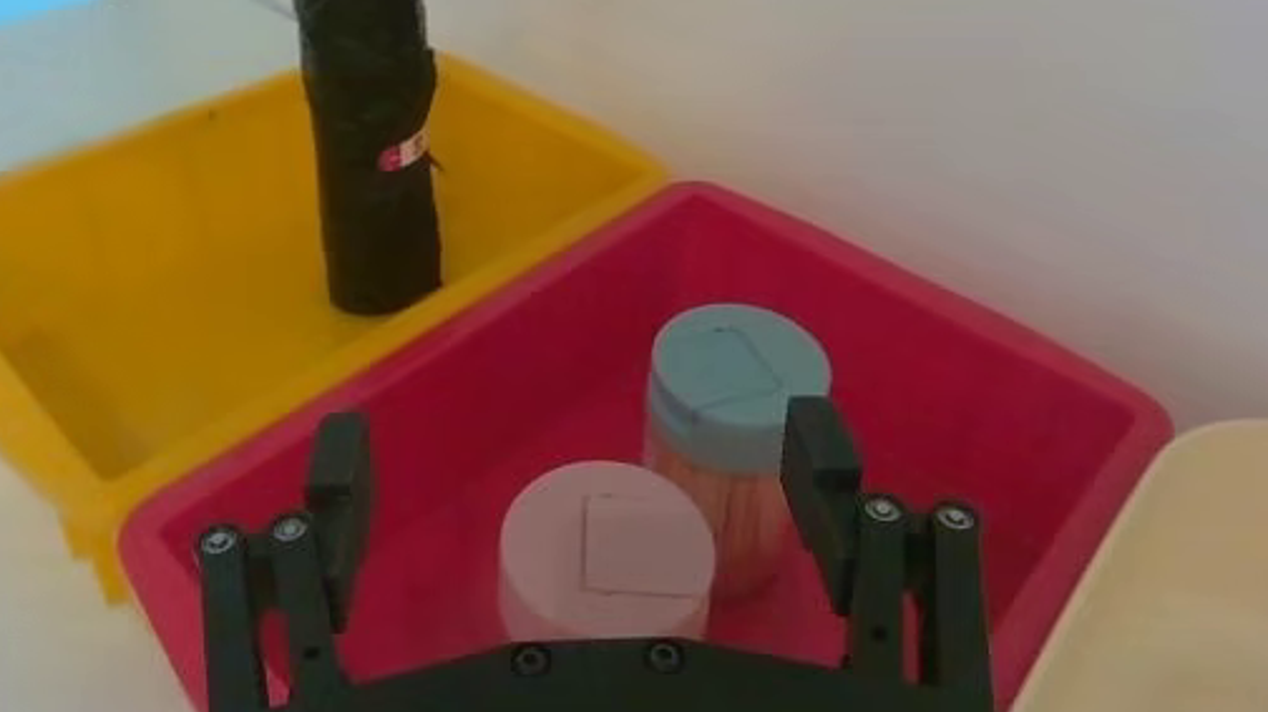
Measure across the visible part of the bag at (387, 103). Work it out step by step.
Physical size ≈ 4.4 cm
Edges: (311, 113), (433, 98)
Apparent size = √((433 − 311)² + (113 − 98)²) = 123 px
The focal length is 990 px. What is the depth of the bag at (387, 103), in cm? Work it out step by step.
Depth = focal length × physical size / apparent size = 990 × 4.4 / 123 = 35.4 cm
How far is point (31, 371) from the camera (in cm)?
37.9
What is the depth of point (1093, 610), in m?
0.245
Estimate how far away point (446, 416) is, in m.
0.311
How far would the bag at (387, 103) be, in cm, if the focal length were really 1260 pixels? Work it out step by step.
Depth = focal length × physical size / apparent size = 1260 × 4.4 / 123 = 45.1 cm
